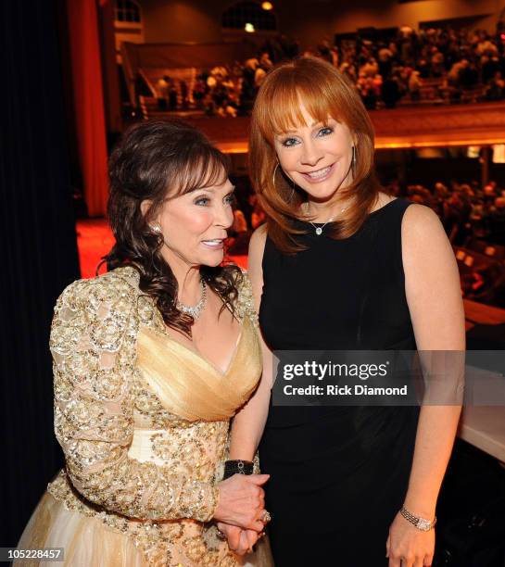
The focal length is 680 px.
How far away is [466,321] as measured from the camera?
190 inches

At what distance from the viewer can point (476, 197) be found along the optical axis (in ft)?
24.5

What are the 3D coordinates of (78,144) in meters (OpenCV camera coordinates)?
(-1.98, -1.57, 7.68)

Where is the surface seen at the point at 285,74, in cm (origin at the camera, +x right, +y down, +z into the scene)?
(7, -47, 151)

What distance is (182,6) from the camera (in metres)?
13.8

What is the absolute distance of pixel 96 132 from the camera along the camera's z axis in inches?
301

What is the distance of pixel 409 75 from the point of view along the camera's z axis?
935 centimetres

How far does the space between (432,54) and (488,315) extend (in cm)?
593

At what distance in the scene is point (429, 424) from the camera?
4.79 feet

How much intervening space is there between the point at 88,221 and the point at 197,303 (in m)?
6.62

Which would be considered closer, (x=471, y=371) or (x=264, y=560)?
(x=264, y=560)

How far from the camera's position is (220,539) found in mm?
1606

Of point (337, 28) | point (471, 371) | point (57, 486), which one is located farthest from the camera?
point (337, 28)

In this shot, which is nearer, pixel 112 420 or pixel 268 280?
pixel 112 420

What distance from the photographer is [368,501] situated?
5.29 feet

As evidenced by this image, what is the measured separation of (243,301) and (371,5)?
12.9 metres

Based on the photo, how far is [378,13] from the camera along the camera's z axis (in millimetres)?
13391

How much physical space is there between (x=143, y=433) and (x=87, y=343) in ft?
0.87

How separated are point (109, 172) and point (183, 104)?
8.77 meters

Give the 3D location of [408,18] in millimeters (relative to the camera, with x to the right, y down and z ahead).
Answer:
(2996, -5109, 13008)

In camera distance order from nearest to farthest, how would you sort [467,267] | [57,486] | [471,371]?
[57,486] → [471,371] → [467,267]

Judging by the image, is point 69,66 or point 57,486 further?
point 69,66

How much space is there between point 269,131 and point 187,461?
766mm
